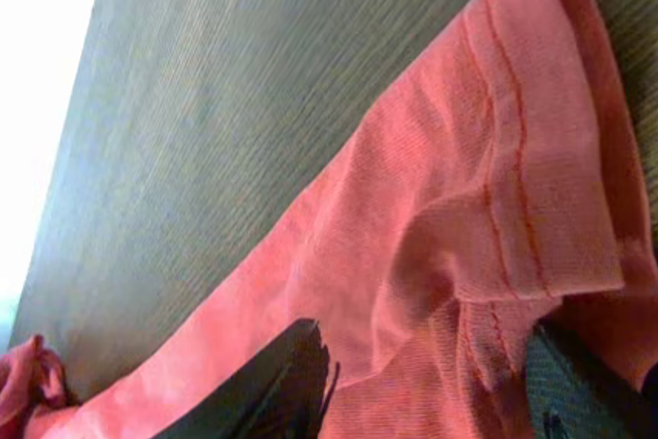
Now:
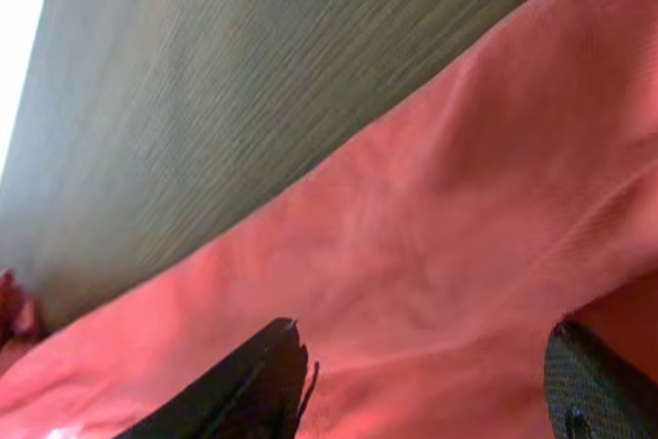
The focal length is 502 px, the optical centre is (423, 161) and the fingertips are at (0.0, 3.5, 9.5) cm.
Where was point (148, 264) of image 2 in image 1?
[162, 329]
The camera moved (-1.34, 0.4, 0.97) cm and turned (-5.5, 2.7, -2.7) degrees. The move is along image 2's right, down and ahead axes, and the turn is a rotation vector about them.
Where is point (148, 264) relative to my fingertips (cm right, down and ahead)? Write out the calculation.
In image 1: (162, 329)
Lens distortion: small, but the shift is too small to rely on once the turn is undone
Depth by eye ≈ 24.1 cm
Right of the camera = (x − centre x) × depth / focal length = (148 − 423) × 24.1 / 502 = -13.2 cm
Down from the camera = (y − centre y) × depth / focal length = (264 − 161) × 24.1 / 502 = 4.9 cm
From the fingertips = (right, down, depth) − fingertips = (-13.2, 4.9, 24.1) − (0.0, 3.5, 9.5) = (-13.2, 1.4, 14.6) cm
Between the fingers? no
